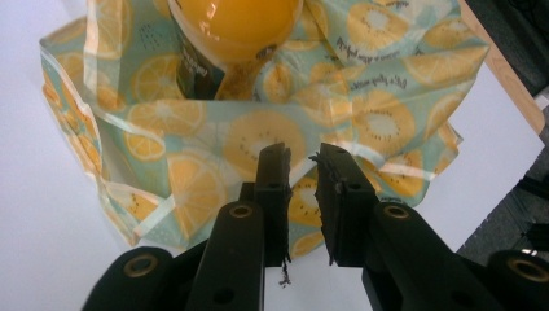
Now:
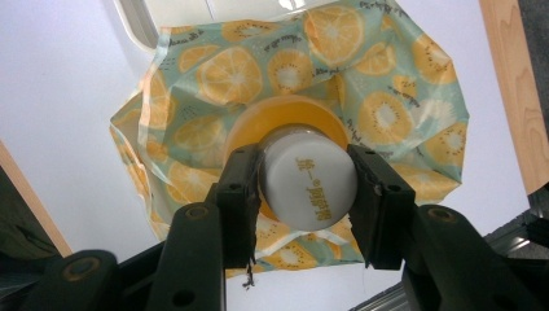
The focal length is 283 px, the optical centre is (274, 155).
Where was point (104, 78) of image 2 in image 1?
[38, 37]
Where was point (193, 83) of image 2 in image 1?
out of view
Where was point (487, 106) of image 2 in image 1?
hidden
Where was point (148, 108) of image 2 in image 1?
[94, 26]
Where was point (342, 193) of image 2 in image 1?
moved
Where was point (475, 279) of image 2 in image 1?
on the gripper
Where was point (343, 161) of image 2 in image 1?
moved
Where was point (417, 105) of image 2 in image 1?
[406, 4]
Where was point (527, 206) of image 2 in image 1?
[542, 144]
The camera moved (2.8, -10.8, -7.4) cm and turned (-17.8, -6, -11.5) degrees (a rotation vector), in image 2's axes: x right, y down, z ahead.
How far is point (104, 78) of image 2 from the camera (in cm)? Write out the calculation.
Same point in image 1: (38, 37)
Lens distortion: small
Without the rotation = (38, 37) rotated by (17.8, 6, 11.5) degrees = (79, -122)
Parallax in y = -122 - 78 = -200 px
Pixels from centre = -122 - 155 = -277 px
Depth = (focal length · move down - pixels from centre · move ahead) / parallax = (283 · (-10.8) - (-277) · (-7.4)) / (-200) = (-3056.4 - 2049.8) / (-200) = -5106.2 / (-200) = 25.5 cm
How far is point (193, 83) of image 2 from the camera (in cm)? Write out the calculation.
Same point in image 1: out of view, so can't triangulate
Estimated depth ≈ 19.4 cm
